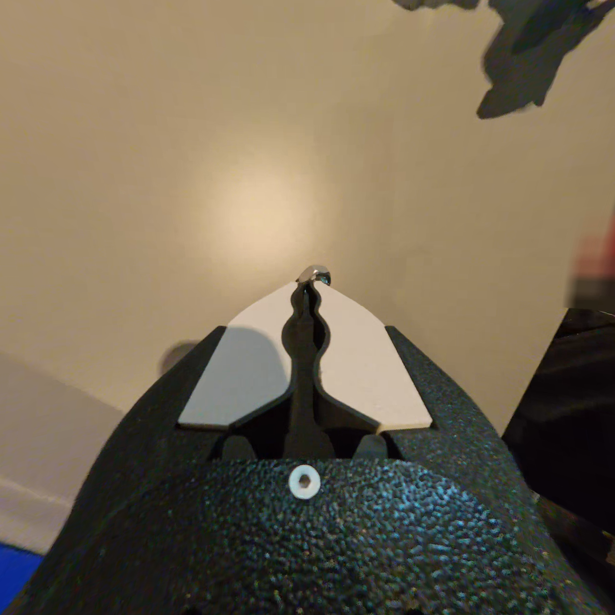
From where the picture was taken, point 368,206 is about 6 in away.
The camera sees point 188,51 at a depth of 5 in.
The camera sees point 451,115 at a depth of 7 in.
The nearer to the camera, of point 559,16 and point 274,9, is point 274,9.
The depth of point 49,297 is 5 in.
